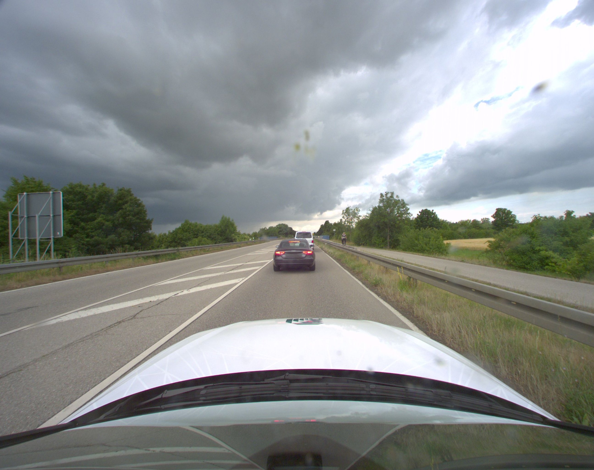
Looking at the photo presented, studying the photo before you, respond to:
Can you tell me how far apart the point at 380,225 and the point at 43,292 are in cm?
2379

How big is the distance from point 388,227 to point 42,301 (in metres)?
25.8

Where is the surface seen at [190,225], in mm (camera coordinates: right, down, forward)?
(-17680, -1238, 35479)

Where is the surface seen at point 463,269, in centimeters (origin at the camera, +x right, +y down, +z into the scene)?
(674, 148, 923)

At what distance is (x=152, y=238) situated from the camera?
2779cm

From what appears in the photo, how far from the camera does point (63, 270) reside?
29.5 ft

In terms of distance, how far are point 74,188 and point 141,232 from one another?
7543 mm

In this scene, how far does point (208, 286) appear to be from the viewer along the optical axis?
677 cm

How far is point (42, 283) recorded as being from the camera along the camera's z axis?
25.0 ft

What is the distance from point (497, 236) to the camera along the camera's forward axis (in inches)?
449

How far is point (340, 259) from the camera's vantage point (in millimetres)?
12835

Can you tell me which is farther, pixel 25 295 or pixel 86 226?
pixel 86 226

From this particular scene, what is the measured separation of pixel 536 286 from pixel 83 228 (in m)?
32.4

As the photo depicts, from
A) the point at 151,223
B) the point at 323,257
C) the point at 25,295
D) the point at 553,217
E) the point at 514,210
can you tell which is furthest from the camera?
the point at 514,210

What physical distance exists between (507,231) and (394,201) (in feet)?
41.0

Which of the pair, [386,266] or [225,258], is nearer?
[386,266]

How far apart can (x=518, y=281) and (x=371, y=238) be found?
20769mm

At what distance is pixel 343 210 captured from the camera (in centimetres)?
3918

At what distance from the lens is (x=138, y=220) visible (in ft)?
83.6

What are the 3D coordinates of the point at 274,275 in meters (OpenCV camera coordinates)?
(-1.02, 1.60, 8.63)

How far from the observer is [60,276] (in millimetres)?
8386

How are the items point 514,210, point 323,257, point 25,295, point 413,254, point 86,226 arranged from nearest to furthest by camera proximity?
point 25,295 < point 323,257 < point 413,254 < point 86,226 < point 514,210

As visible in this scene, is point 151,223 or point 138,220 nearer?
point 138,220
